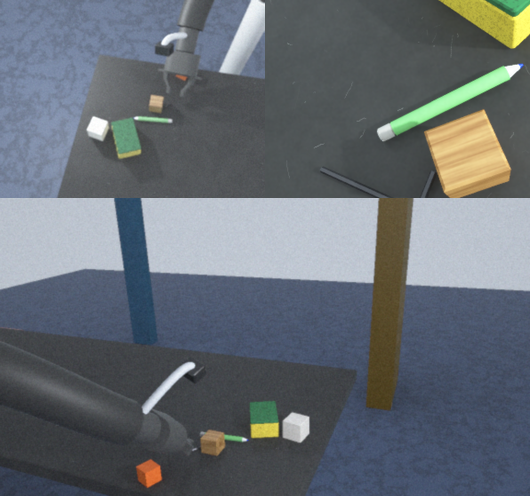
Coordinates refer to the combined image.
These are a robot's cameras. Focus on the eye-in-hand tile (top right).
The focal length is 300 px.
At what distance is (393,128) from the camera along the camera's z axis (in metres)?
0.191

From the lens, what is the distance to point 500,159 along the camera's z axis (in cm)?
13.8

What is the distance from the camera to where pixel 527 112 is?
17.7 cm

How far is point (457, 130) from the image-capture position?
151 millimetres

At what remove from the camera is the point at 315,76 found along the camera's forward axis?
24.3 cm

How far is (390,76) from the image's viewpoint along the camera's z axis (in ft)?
0.722

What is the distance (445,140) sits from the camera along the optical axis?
0.494ft

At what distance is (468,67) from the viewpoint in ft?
0.668
